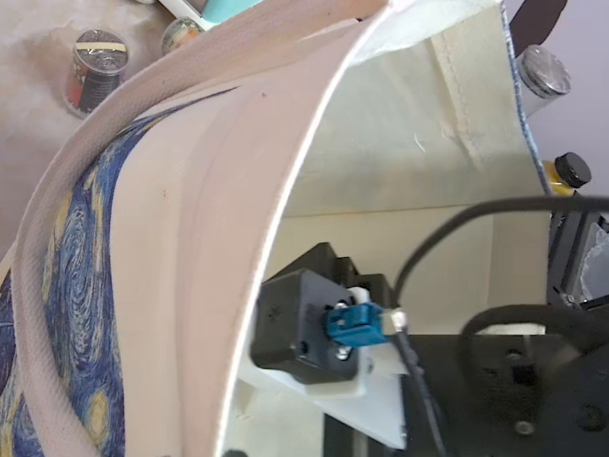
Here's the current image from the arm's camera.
Between point x=326, y=382 and point x=91, y=75, the lens is nearest to point x=326, y=382.
Between point x=122, y=45 and point x=418, y=107, the lens is nearest to point x=418, y=107.
Between point x=600, y=451 and point x=585, y=88, the lens is nearest to point x=600, y=451.
From where the picture was taken, point x=522, y=1 is about 73.6 cm away.
Point x=122, y=45 and point x=585, y=88 sit about 65.0 cm from each other.
